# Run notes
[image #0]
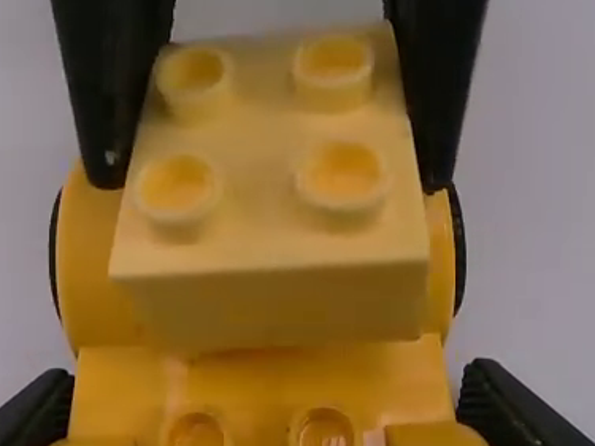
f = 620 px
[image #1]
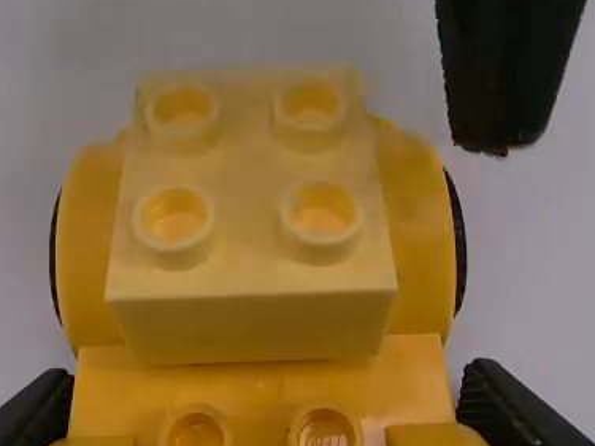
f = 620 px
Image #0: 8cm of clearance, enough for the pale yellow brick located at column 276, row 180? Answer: yes
